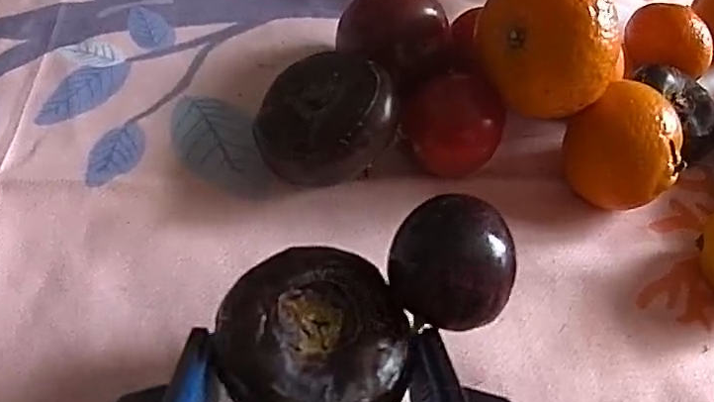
With zero at the image's left edge, would a horizontal ruler reading at the cherry seen at (451, 125) exceed one at the dark wrinkled passion fruit seen at (309, 335)?

yes

Which side edge of the image does the dark wrinkled passion fruit seen at (309, 335) manage to be nearer to than the cherry seen at (451, 125), right or left?

left

In pixel coordinates with the origin at the top-left and y increasing downward, which has the larger y value: the dark wrinkled passion fruit seen at (309, 335) or the cherry seen at (451, 125)?

the dark wrinkled passion fruit

In a depth map coloured red for near and blue for far, would the cherry seen at (451, 125) be redder than the dark wrinkled passion fruit seen at (309, 335)?

no

First claim: the dark wrinkled passion fruit seen at (309, 335) is not nearer the camera than the cherry seen at (451, 125). Second claim: the cherry seen at (451, 125) is not nearer the camera than the dark wrinkled passion fruit seen at (309, 335). Which is accurate, the second claim or the first claim?

the second claim

